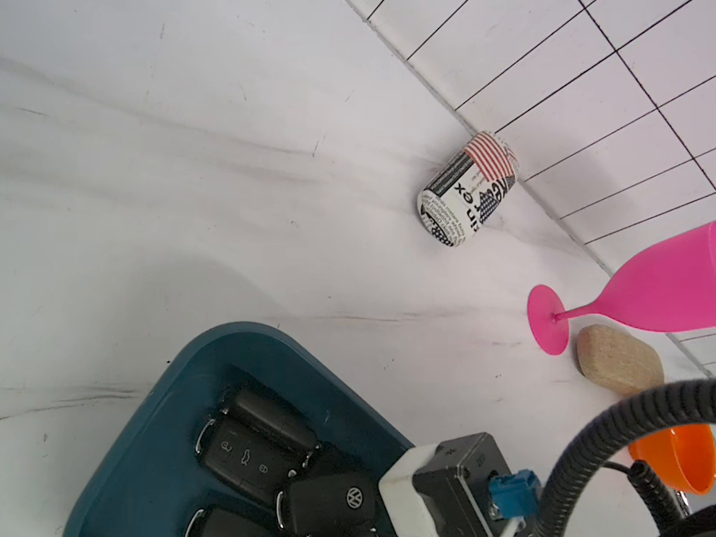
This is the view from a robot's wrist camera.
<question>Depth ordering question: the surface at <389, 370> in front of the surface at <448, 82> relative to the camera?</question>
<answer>Yes</answer>
